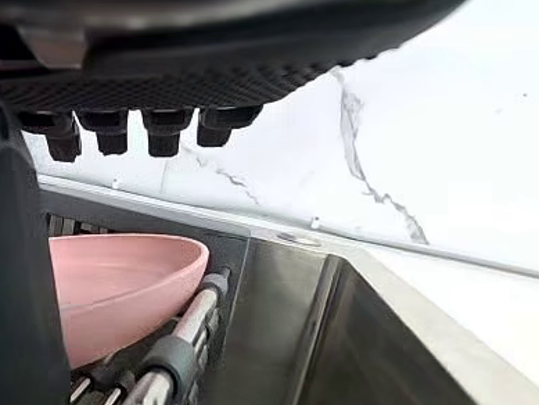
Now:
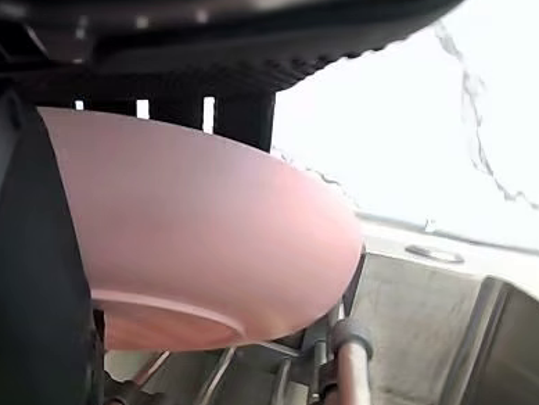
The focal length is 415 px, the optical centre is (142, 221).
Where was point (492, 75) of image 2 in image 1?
[366, 95]
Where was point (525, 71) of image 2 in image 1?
[392, 93]
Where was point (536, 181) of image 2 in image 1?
[400, 186]
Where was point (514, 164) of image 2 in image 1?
[383, 171]
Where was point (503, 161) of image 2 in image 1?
[374, 169]
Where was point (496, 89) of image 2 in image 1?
[369, 107]
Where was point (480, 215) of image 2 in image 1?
[355, 214]
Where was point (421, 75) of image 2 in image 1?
[310, 93]
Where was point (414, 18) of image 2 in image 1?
on the gripper
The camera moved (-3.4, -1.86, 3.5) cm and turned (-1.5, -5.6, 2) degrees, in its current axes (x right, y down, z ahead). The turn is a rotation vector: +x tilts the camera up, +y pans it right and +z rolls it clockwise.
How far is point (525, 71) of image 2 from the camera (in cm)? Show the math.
Same point in image 1: (392, 93)
Lens distortion: too large to triangulate
Depth: about 30.2 cm
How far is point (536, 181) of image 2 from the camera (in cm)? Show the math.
Same point in image 1: (400, 186)
Lens distortion: too large to triangulate
Depth: about 30.8 cm
